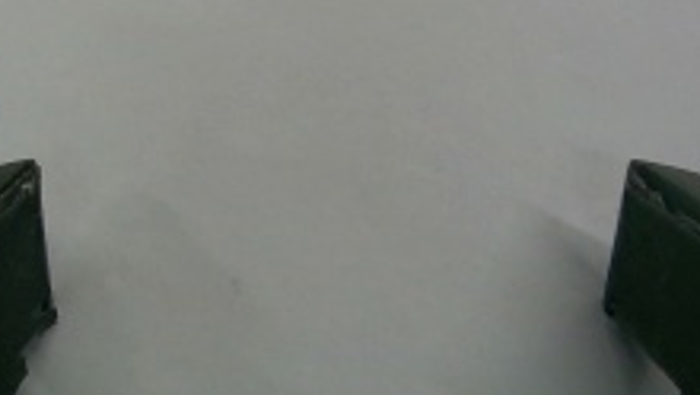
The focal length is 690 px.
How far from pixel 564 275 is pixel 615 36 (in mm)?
49

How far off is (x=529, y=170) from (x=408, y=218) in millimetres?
22

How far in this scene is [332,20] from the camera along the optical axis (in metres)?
0.125

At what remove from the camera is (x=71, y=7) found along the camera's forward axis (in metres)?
0.121

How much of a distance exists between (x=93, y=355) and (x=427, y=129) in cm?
6.4

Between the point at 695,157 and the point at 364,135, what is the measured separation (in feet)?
0.180

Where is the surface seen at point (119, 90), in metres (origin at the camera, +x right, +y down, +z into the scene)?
(-0.040, -0.018, 0.114)

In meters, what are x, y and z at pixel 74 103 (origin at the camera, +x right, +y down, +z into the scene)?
(-0.047, -0.016, 0.112)

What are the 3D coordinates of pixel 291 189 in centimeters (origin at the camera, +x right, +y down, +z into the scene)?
(-1.0, -0.1, 11.0)

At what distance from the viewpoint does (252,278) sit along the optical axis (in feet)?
0.338

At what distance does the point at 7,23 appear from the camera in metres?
0.118

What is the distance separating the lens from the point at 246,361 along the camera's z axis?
3.85 inches

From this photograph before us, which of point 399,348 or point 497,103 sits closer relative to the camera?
point 399,348

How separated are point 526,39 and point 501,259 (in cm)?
4.4

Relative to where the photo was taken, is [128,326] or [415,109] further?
[415,109]

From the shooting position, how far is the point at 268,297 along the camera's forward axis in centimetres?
10.2

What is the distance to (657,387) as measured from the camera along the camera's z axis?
0.339 ft

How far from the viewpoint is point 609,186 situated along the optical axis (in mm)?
117

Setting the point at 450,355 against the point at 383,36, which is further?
the point at 383,36

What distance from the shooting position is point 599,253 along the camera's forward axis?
0.111m

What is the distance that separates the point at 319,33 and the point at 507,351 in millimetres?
62
